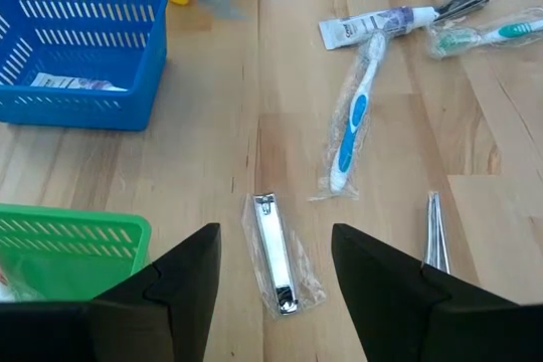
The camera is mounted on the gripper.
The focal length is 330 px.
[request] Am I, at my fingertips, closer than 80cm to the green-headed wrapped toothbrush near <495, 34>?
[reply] Yes
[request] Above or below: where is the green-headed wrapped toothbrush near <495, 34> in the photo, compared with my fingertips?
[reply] Above
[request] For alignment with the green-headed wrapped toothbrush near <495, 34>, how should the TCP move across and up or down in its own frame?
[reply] 21.5cm to the right, then 8.3cm up
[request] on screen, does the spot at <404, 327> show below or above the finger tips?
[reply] Below
